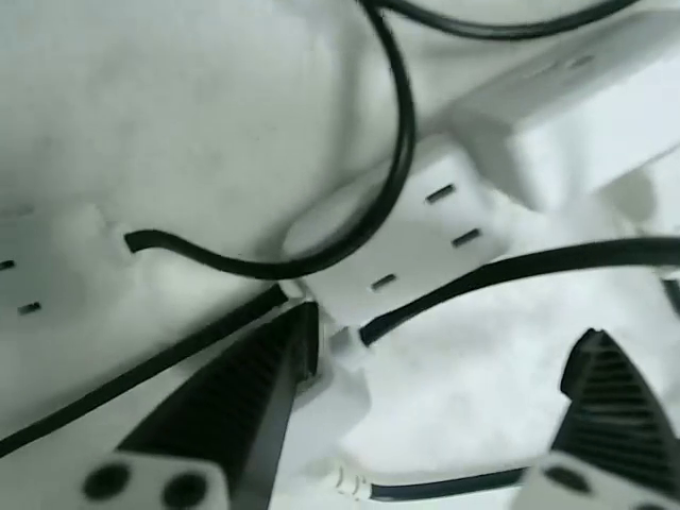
Estimate the distance that separates the point at (300, 111) and the white plastic outlet block at (409, 239). Use m. Just the number.

0.04

More than 0.2 m between the camera and the white plastic outlet block at (409, 239)? Yes or no?

no

In this image, which is closer: the point at (167, 175) or the point at (559, 196)?

point at (559, 196)

Am I right that the point at (121, 96) is closer to the camera than the point at (358, 446), or not? Yes or no?

yes

How far apart, point to point, are the point at (559, 196) and the point at (358, 446), in m? Just the number.

0.11

From where this photo was taken, how far away is the point at (530, 177), in m? Just the number.

0.09

